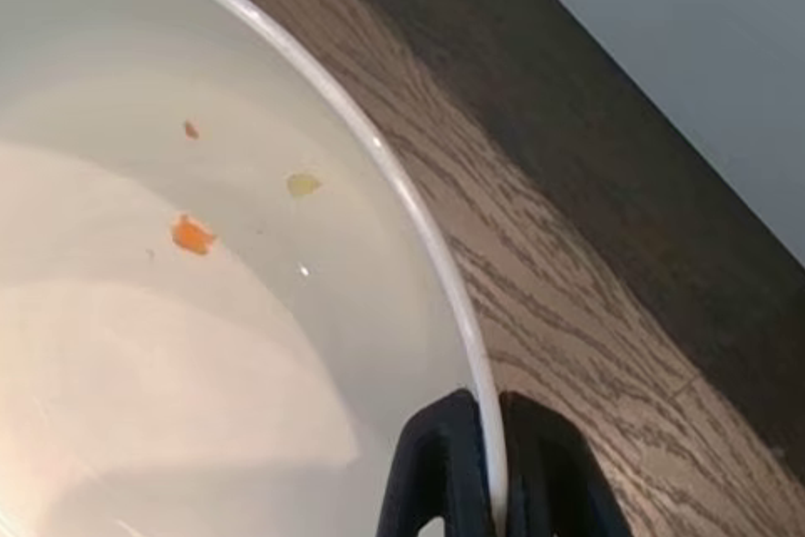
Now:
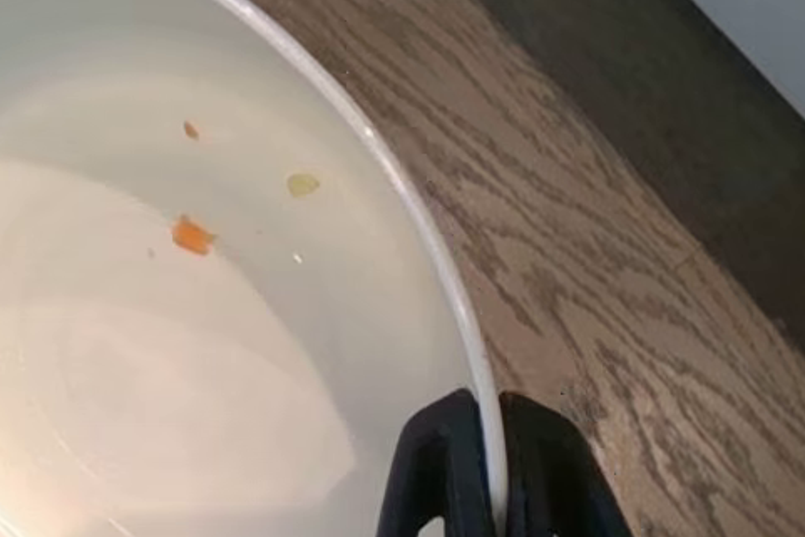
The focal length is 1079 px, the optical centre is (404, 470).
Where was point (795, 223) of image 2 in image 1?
[795, 350]
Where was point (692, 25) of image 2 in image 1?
[691, 146]
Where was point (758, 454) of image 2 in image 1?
out of view
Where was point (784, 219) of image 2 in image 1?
[783, 346]
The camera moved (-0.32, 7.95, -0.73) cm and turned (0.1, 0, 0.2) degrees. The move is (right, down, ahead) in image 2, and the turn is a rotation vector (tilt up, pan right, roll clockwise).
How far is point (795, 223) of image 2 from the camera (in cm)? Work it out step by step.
Same point in image 1: (795, 350)
Lens distortion: small
With the camera's turn undone = (795, 350) rotated by (-0.1, 0, -0.2) degrees = (795, 351)
Shift in y = 351 - 223 = 128 px
Pixels from centre = 351 - 470 = -119 px
Depth = (focal length · move down - pixels from centre · move ahead) / shift = (1079 · 7.95 - (-119) · (-0.73)) / 128 = (8578.05 - 86.87) / 128 = 8491.18 / 128 = 66.3 cm
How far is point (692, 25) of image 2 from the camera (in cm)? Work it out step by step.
Same point in image 1: (691, 146)
Lens distortion: small
With the camera's turn undone = (691, 146) rotated by (-0.1, 0, -0.2) degrees = (690, 147)
Shift in y = 147 - 25 = 122 px
Pixels from centre = 147 - 470 = -323 px
Depth = (focal length · move down - pixels from centre · move ahead) / shift = (1079 · 7.95 - (-323) · (-0.73)) / 122 = (8578.05 - 235.79) / 122 = 8342.26 / 122 = 68.4 cm
